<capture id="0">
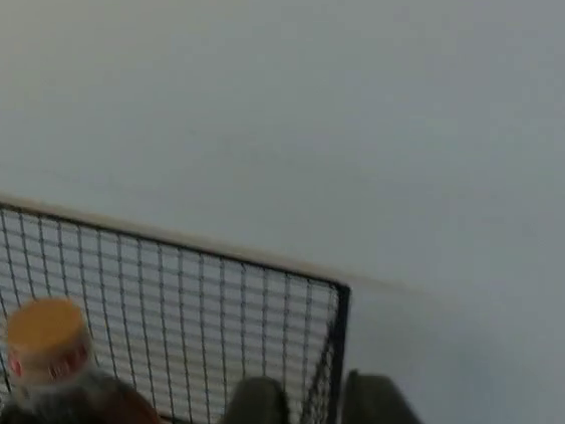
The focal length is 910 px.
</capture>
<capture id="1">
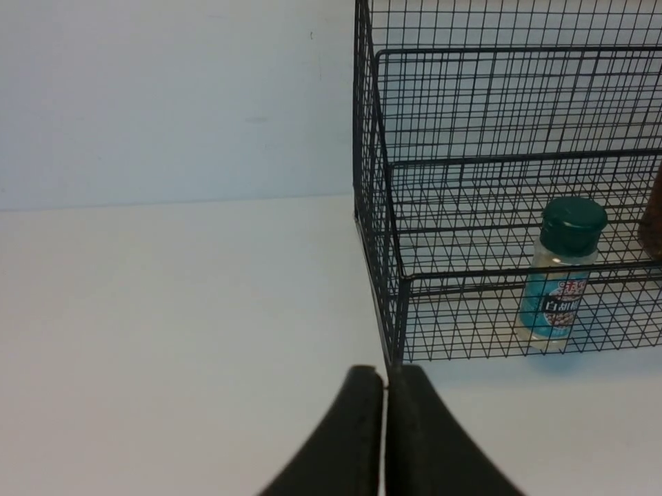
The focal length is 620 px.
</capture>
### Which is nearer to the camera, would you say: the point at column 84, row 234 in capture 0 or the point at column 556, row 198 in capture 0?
point at column 556, row 198 in capture 0

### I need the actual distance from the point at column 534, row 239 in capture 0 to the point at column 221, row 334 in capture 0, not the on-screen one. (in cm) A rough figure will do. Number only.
24

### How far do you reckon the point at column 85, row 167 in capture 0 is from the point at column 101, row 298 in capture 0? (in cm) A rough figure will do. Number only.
12

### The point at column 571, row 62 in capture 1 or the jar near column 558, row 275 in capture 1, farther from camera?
point at column 571, row 62 in capture 1

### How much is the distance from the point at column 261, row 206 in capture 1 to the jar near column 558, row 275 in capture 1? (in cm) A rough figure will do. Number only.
33

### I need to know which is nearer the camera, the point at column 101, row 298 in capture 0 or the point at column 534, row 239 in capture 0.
point at column 534, row 239 in capture 0

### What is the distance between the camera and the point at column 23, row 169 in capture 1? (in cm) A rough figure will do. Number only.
59

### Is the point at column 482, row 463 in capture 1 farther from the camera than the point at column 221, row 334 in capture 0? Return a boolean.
false

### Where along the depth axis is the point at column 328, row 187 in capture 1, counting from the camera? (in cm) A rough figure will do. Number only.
64

